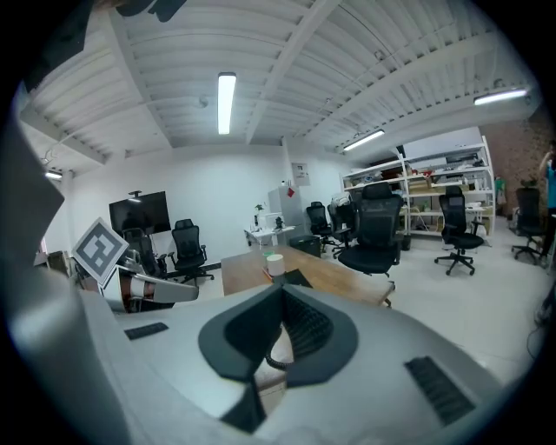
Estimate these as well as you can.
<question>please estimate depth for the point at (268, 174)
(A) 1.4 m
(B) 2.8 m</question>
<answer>B</answer>
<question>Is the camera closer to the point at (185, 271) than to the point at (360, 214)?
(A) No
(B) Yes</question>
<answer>A</answer>
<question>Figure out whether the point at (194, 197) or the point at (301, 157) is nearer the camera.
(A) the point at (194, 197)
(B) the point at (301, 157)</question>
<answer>A</answer>
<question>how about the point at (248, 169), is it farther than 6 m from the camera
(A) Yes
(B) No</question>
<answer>B</answer>
